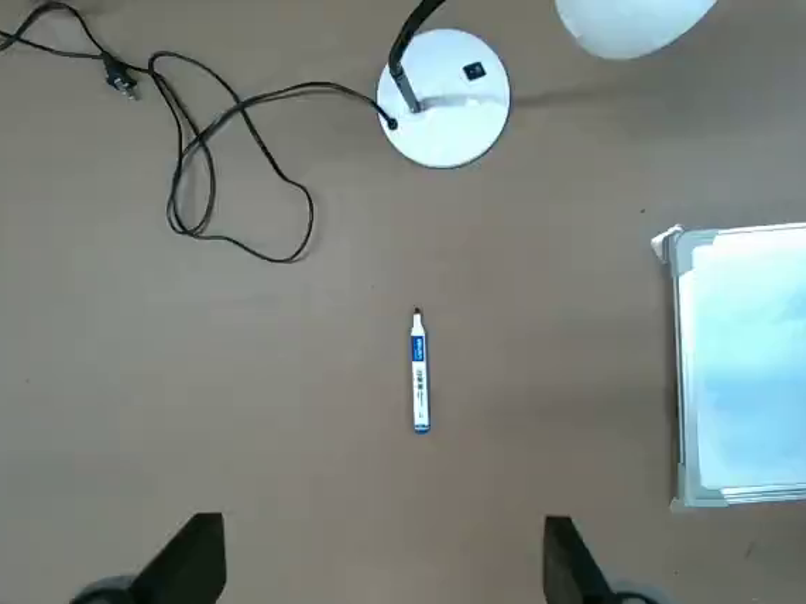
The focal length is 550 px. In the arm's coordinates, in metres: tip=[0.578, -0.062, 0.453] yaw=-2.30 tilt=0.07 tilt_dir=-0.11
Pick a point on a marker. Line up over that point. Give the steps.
Marker: at (418, 369)
Spot straight below the gripper: (431, 363)
Offset right in the image ~ -0.014 m
Offset up in the image ~ -0.006 m
Image right, in the arm's axes = (cos(yaw), sin(yaw)) = (cos(-2.30), sin(-2.30)) = (-0.666, -0.746)
Image up, in the arm's axes = (-sin(yaw), cos(yaw)) = (0.746, -0.666)
Move = offset right * image right + offset up * image up = -0.014 * (-0.666, -0.746) + (-0.006) * (0.746, -0.666) = (0.005, 0.014) m
Target = tip + move = (0.578, -0.062) + (0.005, 0.014) = (0.583, -0.048) m
Length of the move = sqrt(0.005**2 + 0.014**2) = 0.015 m
Lined up before the move (within 0.02 m)? 0.015 < 0.02, so yes
